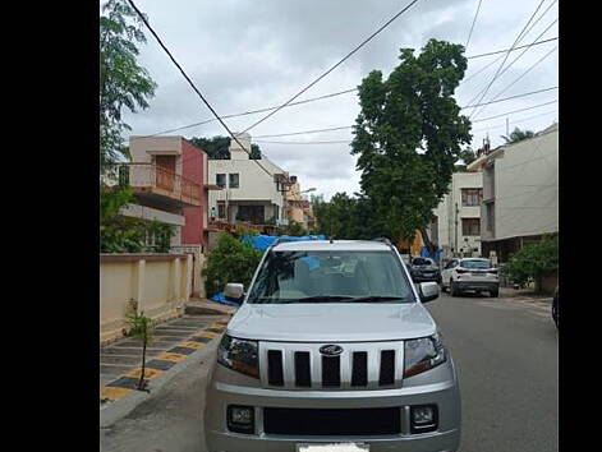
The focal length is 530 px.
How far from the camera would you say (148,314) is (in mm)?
11050

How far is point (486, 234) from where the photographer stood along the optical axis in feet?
123

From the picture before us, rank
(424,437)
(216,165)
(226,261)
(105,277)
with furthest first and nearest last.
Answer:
1. (216,165)
2. (226,261)
3. (105,277)
4. (424,437)

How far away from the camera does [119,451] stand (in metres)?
4.19

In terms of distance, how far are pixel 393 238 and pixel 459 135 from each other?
777 centimetres

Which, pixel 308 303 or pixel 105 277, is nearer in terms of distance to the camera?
pixel 308 303

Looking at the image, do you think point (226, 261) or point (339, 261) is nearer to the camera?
point (339, 261)

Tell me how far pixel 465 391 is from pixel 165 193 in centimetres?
2048

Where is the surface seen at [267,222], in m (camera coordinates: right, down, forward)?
(-2.85, -0.27, 46.08)

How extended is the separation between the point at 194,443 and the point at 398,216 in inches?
1067

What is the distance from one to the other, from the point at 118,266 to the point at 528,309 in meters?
11.4

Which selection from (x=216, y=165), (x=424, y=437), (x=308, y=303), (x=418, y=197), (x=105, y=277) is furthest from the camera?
(x=216, y=165)

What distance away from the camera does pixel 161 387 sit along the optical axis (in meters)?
6.30

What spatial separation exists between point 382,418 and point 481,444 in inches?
58.6

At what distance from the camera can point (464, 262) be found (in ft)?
68.7

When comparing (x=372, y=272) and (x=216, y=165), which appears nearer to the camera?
(x=372, y=272)

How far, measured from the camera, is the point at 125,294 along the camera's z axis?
32.6ft

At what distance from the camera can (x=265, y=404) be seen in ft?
10.0

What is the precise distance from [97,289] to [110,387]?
438 cm

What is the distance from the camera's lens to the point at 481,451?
3895mm

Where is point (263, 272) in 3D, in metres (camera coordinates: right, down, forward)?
(-0.32, 0.41, 4.67)

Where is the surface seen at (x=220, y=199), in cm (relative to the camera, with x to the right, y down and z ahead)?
(-700, -228, 4691)

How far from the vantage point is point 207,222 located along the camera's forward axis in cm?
3492
